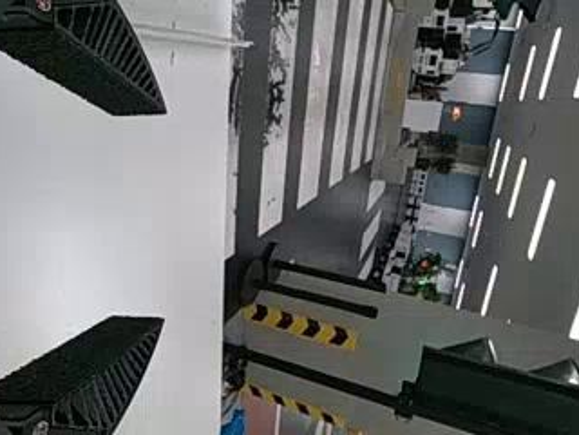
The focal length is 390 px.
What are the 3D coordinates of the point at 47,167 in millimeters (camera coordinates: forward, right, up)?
(371, -224, 46)

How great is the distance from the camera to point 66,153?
1.263 ft

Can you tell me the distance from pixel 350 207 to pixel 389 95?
92.67 inches

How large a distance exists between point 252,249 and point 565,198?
437.7cm

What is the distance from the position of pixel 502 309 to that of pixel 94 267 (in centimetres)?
776.5

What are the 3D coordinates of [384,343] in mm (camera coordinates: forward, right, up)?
(2476, 606, -801)

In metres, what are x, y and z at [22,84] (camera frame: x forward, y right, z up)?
(0.336, -0.224, 0.112)

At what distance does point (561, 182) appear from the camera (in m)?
5.137

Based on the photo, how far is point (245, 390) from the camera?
114.04 inches

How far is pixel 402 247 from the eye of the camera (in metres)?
11.123

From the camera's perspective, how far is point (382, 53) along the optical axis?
5.536 meters

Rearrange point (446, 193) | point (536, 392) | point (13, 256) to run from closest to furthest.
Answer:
point (13, 256)
point (536, 392)
point (446, 193)

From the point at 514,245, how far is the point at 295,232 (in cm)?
542.4

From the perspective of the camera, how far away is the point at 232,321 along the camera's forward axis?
2.611 meters

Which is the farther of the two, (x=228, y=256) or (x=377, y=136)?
(x=377, y=136)

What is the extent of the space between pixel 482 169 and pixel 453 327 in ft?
42.237

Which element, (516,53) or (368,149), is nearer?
(368,149)

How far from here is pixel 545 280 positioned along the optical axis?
4976 millimetres

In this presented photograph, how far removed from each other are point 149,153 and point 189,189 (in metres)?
0.101

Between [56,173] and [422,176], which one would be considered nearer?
[56,173]

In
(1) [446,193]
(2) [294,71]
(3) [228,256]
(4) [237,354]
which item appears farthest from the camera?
(1) [446,193]

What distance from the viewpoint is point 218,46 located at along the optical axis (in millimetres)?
572

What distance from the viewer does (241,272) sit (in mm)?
2603
